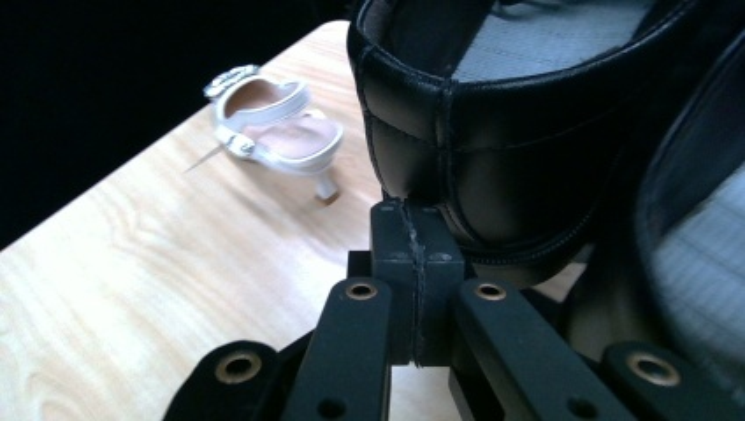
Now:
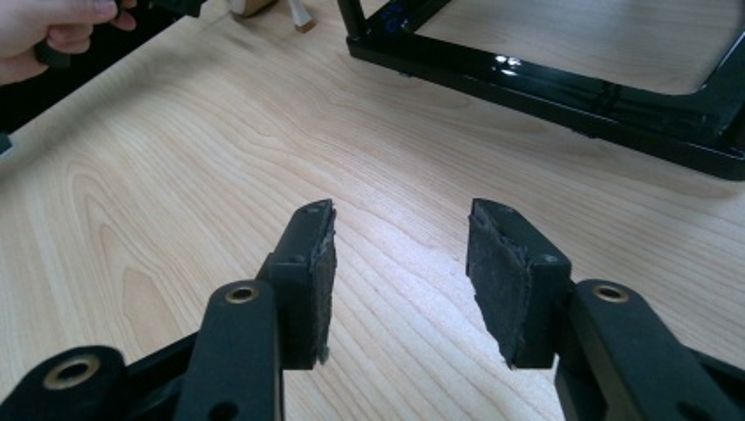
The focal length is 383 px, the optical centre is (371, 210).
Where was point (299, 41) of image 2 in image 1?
[322, 216]
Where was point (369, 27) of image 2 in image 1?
hidden
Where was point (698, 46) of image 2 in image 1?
out of view
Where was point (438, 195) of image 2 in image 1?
out of view
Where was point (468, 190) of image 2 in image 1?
out of view
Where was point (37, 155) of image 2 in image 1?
out of view
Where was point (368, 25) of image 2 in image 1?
hidden
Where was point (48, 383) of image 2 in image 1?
on the gripper
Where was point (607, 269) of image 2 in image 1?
out of view
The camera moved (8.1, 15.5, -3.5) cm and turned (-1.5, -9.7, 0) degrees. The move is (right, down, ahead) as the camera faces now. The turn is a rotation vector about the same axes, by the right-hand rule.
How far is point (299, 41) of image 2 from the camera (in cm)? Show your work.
Match in image 1: (322, 216)
Lens distortion: small
Corrected for the turn = (322, 216) rotated by (1.5, 9.7, 0) degrees = (387, 206)
Disparity in y = 206 - 41 = 165 px
Pixels from centre = 206 - 210 = -4 px
Depth = (focal length * move down - pixels from centre * move ahead) / disparity = (383 * 15.5 - (-4) * (-3.5)) / 165 = (5936.5 - 14) / 165 = 5922.5 / 165 = 35.9 cm
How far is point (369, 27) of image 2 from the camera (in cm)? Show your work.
Match in image 1: hidden, so can't triangulate
Estimated depth: about 30.4 cm
